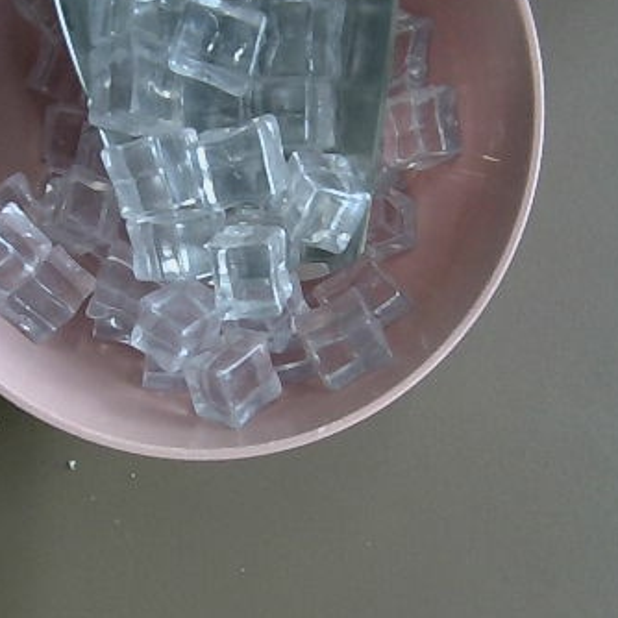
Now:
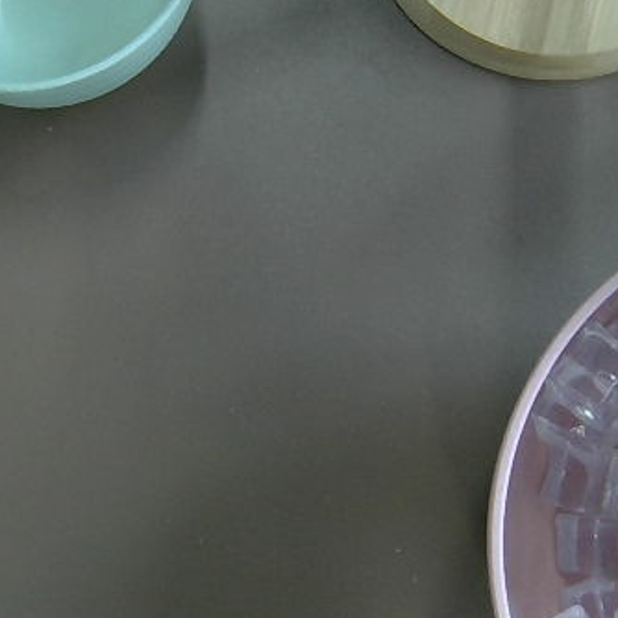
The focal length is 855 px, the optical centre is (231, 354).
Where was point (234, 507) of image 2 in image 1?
out of view
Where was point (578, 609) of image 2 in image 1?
[20, 176]
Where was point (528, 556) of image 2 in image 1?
[3, 133]
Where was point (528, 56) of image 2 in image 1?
out of view
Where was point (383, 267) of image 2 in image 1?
out of view
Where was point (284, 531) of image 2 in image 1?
out of view
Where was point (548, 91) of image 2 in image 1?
out of view
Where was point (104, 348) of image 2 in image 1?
out of view
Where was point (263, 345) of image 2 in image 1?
out of view
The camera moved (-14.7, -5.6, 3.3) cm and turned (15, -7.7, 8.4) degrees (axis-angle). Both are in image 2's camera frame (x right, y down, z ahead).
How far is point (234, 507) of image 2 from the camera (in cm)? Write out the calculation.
In image 1: out of view, so can't triangulate
Depth ≈ 33.3 cm
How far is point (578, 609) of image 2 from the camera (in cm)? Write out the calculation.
In image 1: (20, 176)
Lens distortion: small
Corrected for the turn = (20, 176) rotated by (-15, 7.7, -8.4) degrees = (135, 427)
Disparity in x = 135 − 578 = -443 px
Pixels from centre = 135 − 231 = -96 px
Depth = (focal length × move right − pixels from centre × move ahead) / disparity = (855 × (-14.7) − (-96) × 3.3) / (-443) = (-12568.5 − (-316.8)) / (-443) = -12251.7 / (-443) = 27.7 cm
